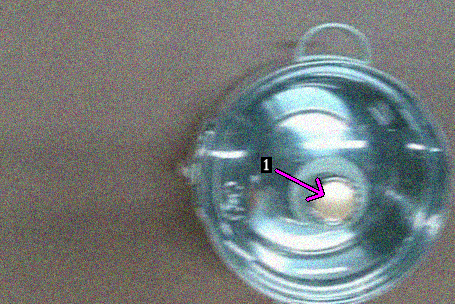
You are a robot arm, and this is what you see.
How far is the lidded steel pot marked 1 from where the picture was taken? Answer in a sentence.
The lidded steel pot marked 1 appears at a camera distance of 456 mm.
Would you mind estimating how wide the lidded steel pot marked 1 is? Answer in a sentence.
The breadth of the lidded steel pot marked 1 is about 242 mm.
